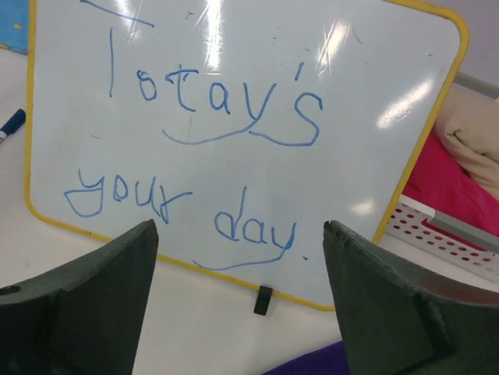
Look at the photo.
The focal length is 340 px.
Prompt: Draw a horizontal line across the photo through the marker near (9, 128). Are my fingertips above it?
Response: No.

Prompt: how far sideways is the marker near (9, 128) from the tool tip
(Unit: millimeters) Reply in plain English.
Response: The left-right offset of the marker near (9, 128) with respect to the end effector is 295 millimeters left.

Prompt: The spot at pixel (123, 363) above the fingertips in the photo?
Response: No.

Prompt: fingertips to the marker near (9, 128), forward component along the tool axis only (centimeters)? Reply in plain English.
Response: Only counting the approach direction, the marker near (9, 128) is forward of the fingertip plane by 24.5 centimeters.

